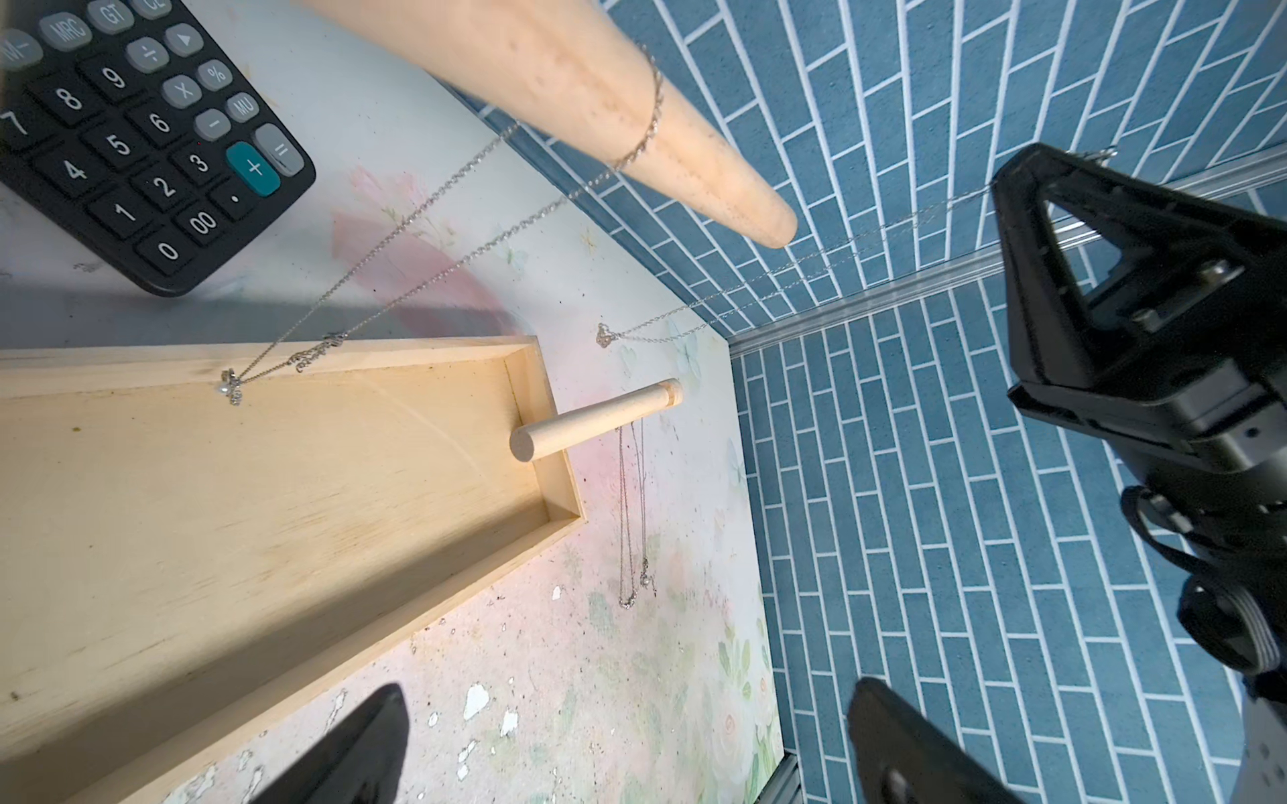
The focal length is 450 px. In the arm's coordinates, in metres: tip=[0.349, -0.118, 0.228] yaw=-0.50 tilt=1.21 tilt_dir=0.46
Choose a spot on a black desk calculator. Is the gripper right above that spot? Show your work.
Black desk calculator: at (145, 146)
Where the gripper would land: (237, 662)
Gap right in the image ≈ -0.094 m
Gap up in the image ≈ 0.197 m
Image right, in the arm's axes = (cos(yaw), sin(yaw)) = (cos(-0.50), sin(-0.50)) = (0.878, -0.479)
Image up, in the arm's axes = (-sin(yaw), cos(yaw)) = (0.479, 0.878)
Move = gap right · image right + gap up · image up = -0.094 · (0.878, -0.479) + 0.197 · (0.479, 0.878) = (0.012, 0.218) m
Target = tip + move = (0.349, -0.118) + (0.012, 0.218) = (0.361, 0.100) m
Distance to move = √(0.012² + 0.218²) = 0.218 m
Lined up (within 0.02 m)? 0.218 ≥ 0.02, so no
